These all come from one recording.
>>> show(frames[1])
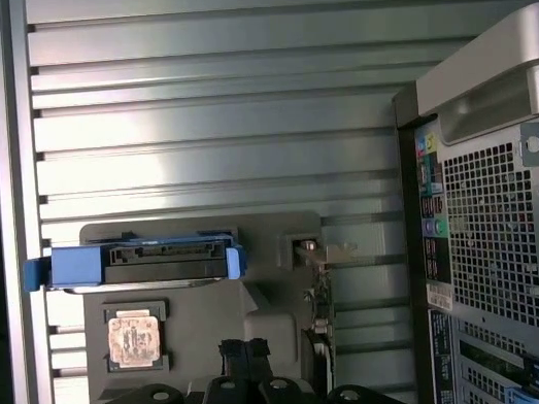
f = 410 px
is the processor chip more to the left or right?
left
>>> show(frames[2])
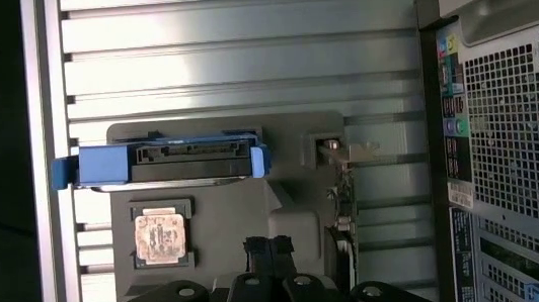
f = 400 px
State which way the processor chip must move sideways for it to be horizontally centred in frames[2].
right
